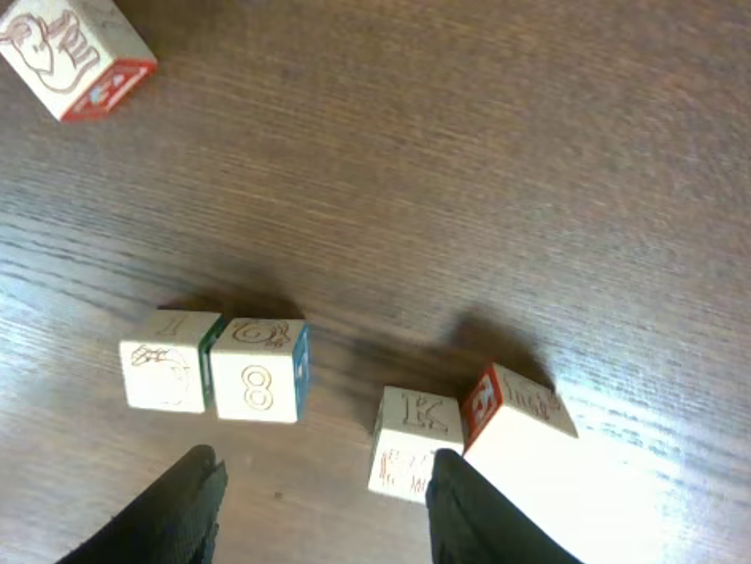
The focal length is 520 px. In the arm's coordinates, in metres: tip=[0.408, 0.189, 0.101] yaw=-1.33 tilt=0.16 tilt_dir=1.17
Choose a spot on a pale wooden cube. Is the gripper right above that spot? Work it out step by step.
Pale wooden cube: at (164, 351)
Where the gripper would land: (359, 279)
Offset right in the image ≈ -0.069 m
Offset up in the image ≈ -0.021 m
Image right, in the arm's axes = (cos(yaw), sin(yaw)) = (cos(-1.33), sin(-1.33)) = (0.238, -0.971)
Image up, in the arm's axes = (-sin(yaw), cos(yaw)) = (0.971, 0.238)
Move = offset right × image right + offset up × image up = -0.069 × (0.238, -0.971) + (-0.021) × (0.971, 0.238) = (-0.037, 0.062) m
Goal = tip + move = (0.408, 0.189) + (-0.037, 0.062) = (0.371, 0.251) m
Distance to move = √((-0.037)² + 0.062²) = 0.072 m
Lined up (within 0.02 m)? 0.072 ≥ 0.02, so no
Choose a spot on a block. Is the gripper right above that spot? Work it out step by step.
Block: at (77, 53)
Where the gripper would land: (359, 279)
Offset right in the image ≈ -0.085 m
Offset up in the image ≈ 0.078 m
Image right, in the arm's axes = (cos(yaw), sin(yaw)) = (cos(-1.33), sin(-1.33)) = (0.238, -0.971)
Image up, in the arm's axes = (-sin(yaw), cos(yaw)) = (0.971, 0.238)
Move = offset right × image right + offset up × image up = -0.085 × (0.238, -0.971) + 0.078 × (0.971, 0.238) = (0.056, 0.101) m
Goal = tip + move = (0.408, 0.189) + (0.056, 0.101) = (0.464, 0.290) m
Distance to move = √(0.056² + 0.101²) = 0.115 m
Lined up (within 0.02 m)? 0.115 ≥ 0.02, so no
